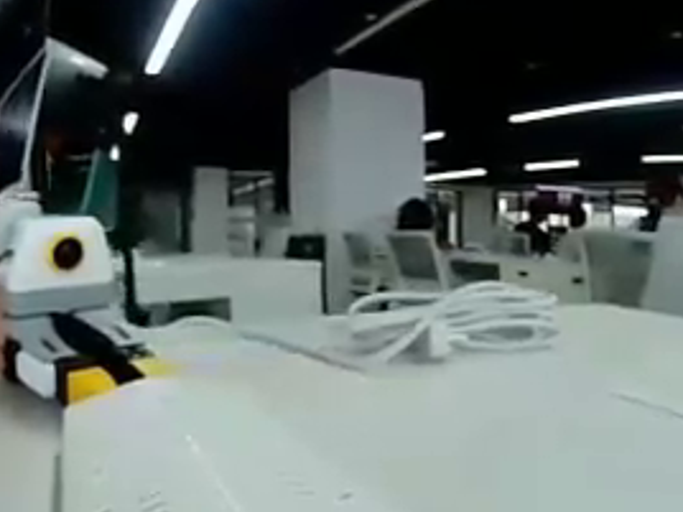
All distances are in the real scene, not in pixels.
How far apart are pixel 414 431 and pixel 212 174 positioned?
572.2 cm

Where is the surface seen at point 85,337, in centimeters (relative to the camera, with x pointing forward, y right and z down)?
(31.4, -16.2, 4.7)

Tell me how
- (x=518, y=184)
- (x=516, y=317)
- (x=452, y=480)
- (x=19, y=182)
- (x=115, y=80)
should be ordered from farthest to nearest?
(x=518, y=184) > (x=115, y=80) > (x=19, y=182) > (x=516, y=317) > (x=452, y=480)

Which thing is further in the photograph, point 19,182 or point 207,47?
point 207,47

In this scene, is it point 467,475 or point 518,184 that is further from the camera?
point 518,184

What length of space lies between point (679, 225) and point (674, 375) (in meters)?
0.778

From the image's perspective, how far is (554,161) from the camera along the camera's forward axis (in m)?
5.666

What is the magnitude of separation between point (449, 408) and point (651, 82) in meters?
5.263

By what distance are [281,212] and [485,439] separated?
566.8 cm

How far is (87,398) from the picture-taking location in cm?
25.0

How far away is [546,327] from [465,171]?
222.48 inches

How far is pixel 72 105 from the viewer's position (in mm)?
1579

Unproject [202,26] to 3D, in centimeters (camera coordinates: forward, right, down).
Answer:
(431.6, -113.0, -204.6)

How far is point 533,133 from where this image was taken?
573.7 cm

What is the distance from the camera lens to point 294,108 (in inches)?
221.32

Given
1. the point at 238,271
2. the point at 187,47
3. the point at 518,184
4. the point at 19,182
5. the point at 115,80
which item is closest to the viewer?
the point at 19,182

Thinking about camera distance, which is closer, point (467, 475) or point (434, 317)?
point (467, 475)

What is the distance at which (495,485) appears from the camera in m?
0.209

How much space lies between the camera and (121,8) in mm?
3735

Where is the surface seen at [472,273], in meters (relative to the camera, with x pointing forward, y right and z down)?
(3.286, 0.808, 0.091)

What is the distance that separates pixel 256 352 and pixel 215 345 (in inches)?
2.74

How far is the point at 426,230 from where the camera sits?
329.0 cm

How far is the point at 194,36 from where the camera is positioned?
4454 millimetres
